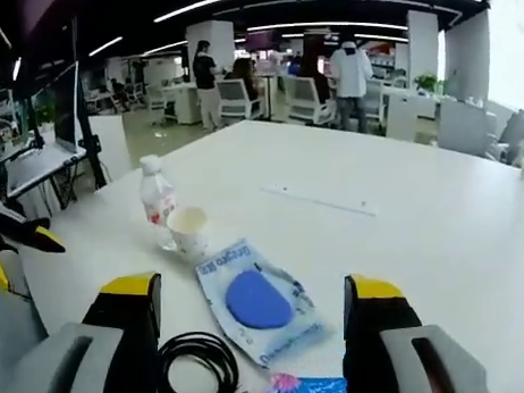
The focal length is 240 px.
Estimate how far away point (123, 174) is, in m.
2.07
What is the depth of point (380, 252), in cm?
36.8
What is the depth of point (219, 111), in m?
3.17
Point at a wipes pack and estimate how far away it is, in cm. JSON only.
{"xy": [263, 309], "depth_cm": 28.8}
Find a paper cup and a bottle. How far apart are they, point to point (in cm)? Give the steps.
Paper cup: pixel (187, 224), depth ≈ 36.8 cm
Bottle: pixel (157, 191), depth ≈ 36.9 cm
Offset across the image ≈ 7.3 cm
Depth offset = 36.9 - 36.8 = 0.1 cm
Straight-line distance = √(offset across the image² + depth offset²) = √(7.3² + 0.1²) = 7.3 cm
